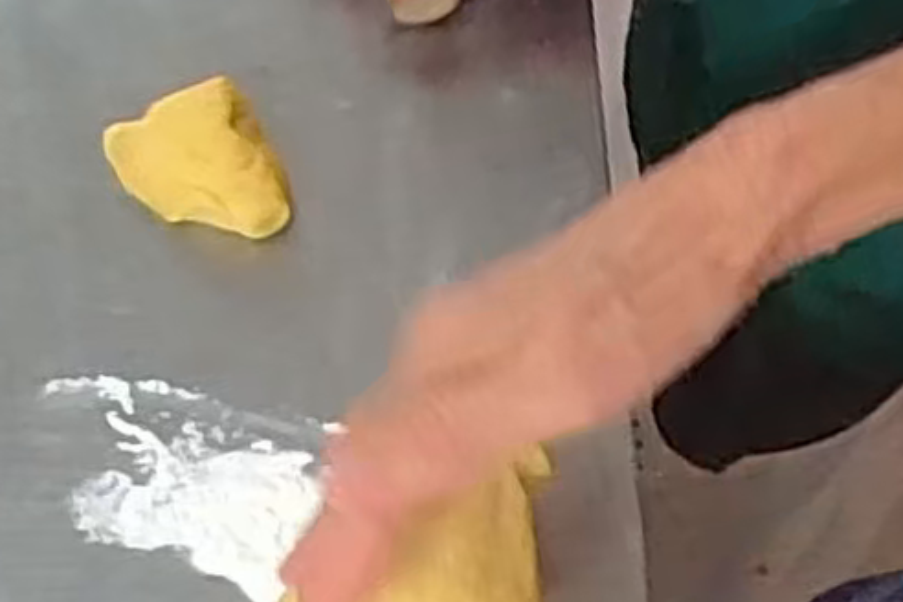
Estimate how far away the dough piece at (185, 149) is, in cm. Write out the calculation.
Endpoints: (180, 89), (261, 242)
Actual size ~ 6.3 cm
Size in pixels = sqrt((261 - 180)**2 + (242 - 89)**2) = 173 px
Focal length ~ 1300 px
Depth = focal length * actual size / size in pixels = 1300 * 6.3 / 173 = 47.3 cm
